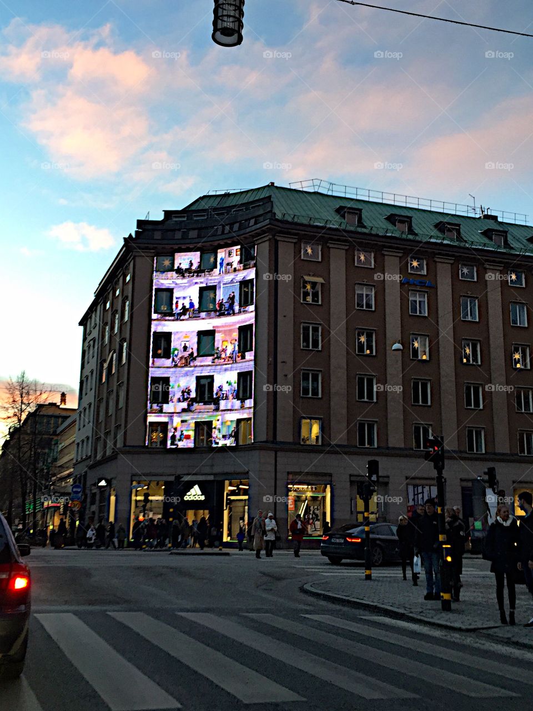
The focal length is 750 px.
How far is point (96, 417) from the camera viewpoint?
56.1 meters

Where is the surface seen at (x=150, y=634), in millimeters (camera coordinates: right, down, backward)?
(-1430, 3440, -9250)

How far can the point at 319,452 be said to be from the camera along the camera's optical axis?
41.4 metres

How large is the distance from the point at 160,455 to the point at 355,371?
12369 mm

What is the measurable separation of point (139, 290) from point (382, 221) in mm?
16606

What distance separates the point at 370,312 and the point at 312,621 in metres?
34.4

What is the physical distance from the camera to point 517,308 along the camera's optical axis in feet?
157

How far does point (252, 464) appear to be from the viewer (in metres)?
40.7

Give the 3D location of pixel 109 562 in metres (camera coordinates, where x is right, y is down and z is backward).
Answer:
(-4.76, 6.29, -22.72)

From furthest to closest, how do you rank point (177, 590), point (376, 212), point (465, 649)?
1. point (376, 212)
2. point (177, 590)
3. point (465, 649)

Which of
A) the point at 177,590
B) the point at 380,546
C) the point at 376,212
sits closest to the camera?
the point at 177,590

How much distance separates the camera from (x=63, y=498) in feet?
148

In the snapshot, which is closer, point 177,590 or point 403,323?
point 177,590

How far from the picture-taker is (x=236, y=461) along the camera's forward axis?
4178 centimetres

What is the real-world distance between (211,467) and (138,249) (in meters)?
14.4

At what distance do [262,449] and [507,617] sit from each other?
2881 centimetres

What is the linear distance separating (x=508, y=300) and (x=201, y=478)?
2240 cm

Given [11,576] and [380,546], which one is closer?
[11,576]

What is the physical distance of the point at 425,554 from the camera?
1415 centimetres

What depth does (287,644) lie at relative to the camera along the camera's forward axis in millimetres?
8922

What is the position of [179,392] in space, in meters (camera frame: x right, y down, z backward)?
(-5.17, 2.20, -44.56)

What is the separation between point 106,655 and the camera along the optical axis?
780 centimetres

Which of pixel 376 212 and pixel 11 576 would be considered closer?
pixel 11 576
